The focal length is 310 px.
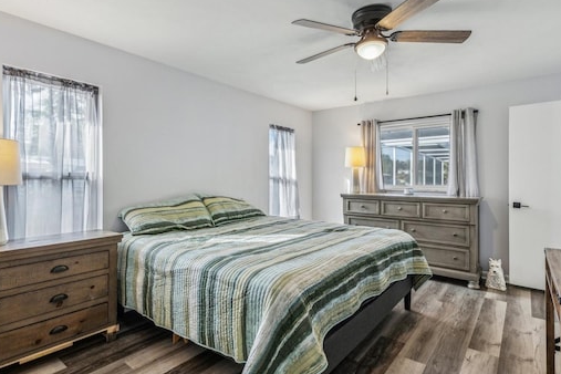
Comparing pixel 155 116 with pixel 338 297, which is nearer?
pixel 338 297

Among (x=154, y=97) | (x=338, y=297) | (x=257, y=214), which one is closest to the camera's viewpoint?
(x=338, y=297)

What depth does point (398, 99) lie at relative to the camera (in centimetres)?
481

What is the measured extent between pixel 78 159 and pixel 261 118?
8.57 feet

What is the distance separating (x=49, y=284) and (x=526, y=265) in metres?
4.69

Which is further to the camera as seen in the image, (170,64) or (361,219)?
(361,219)

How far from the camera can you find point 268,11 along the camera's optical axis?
2266 mm

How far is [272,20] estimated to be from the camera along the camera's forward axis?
2.39 m

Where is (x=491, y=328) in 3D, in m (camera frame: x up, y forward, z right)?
(-1.19, 2.71, 1.78)

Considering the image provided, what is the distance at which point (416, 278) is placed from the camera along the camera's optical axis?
2953 mm

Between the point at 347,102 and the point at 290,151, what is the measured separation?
1.20 m

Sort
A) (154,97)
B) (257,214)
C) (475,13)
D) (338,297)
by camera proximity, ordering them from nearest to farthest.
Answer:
(338,297) < (475,13) < (154,97) < (257,214)

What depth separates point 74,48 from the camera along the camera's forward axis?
2.61 m

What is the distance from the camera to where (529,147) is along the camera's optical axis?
3688 millimetres

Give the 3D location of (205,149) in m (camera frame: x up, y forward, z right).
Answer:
(0.46, 3.80, -0.94)

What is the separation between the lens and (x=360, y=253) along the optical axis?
86.6 inches

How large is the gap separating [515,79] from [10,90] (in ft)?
17.1

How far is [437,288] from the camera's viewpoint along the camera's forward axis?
3.71 metres

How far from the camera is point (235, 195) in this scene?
13.8 feet

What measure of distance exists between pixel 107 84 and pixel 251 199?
232 centimetres

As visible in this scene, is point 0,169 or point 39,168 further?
point 39,168

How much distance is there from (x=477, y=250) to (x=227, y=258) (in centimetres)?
320

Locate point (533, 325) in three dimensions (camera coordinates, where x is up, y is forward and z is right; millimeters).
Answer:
(-1188, 2757, 2162)
